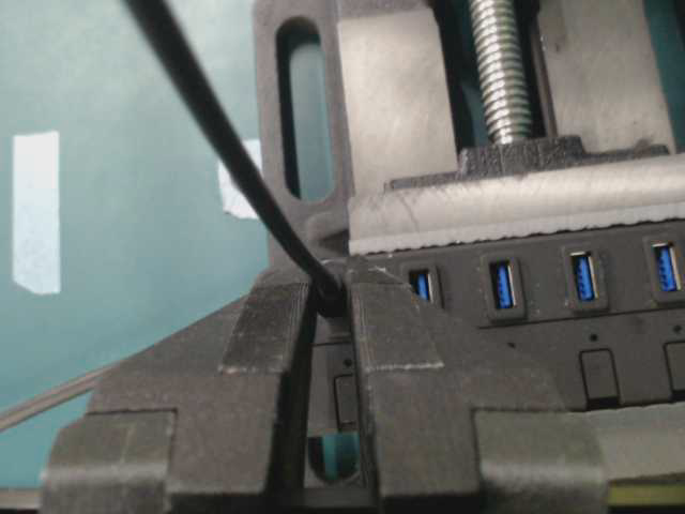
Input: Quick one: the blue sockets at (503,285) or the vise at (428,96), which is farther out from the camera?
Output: Farther: the vise
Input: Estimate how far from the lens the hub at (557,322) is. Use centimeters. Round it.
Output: The hub at (557,322) sits about 18 centimeters away.
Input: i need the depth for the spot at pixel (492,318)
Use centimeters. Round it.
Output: I'd say 18 centimeters.
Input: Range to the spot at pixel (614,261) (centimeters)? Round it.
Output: About 18 centimeters from the camera.
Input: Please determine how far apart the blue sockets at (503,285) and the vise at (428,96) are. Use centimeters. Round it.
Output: Close to 7 centimeters.
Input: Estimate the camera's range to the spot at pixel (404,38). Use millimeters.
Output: I'd say 227 millimeters.
